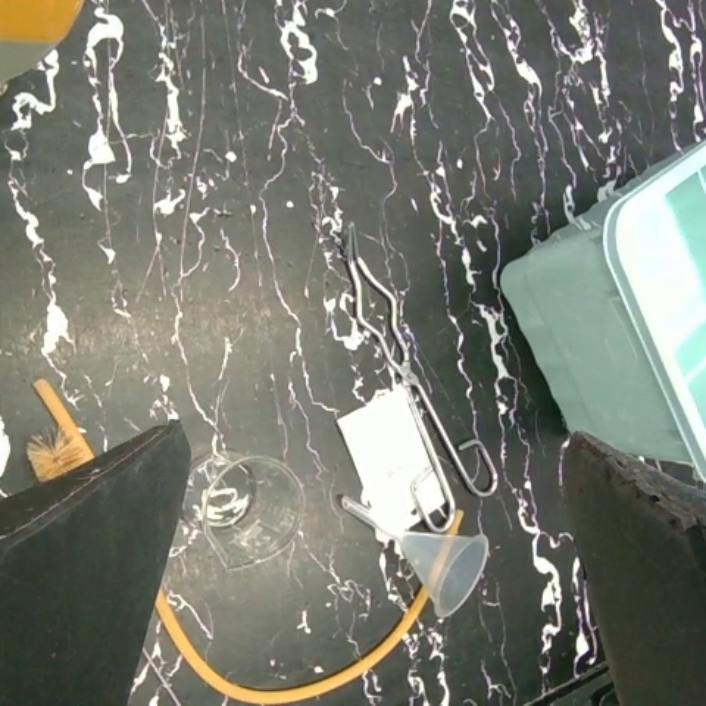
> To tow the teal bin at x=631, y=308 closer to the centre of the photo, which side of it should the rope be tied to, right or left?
left
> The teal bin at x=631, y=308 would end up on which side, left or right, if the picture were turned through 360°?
right
